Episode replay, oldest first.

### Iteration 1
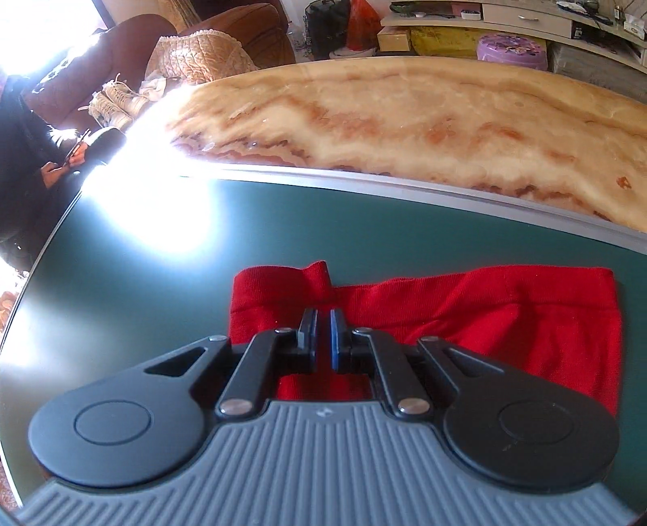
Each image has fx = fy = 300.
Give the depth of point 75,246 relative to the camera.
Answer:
It's about 349 mm away.
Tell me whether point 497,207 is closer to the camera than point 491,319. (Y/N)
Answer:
N
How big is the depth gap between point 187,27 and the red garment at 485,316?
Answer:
It's 1561 mm farther away.

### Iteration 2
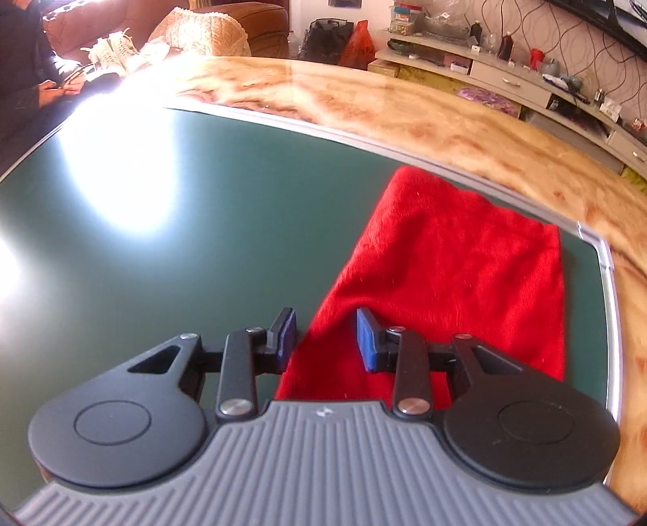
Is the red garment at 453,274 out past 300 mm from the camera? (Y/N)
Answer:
N
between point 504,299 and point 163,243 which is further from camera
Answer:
Point 163,243 is further.
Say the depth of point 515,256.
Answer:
Estimated at 196 mm.
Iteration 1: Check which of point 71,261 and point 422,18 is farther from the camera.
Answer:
It would be point 422,18.
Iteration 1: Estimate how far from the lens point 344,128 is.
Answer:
Somewhere near 305 mm.
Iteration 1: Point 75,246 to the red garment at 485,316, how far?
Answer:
approx 518 mm
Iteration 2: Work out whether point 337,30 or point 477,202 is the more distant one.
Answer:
I'd go with point 337,30.
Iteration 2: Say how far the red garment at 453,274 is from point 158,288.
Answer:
Estimated: 197 mm.
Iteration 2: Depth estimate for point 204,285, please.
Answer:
Around 186 mm.
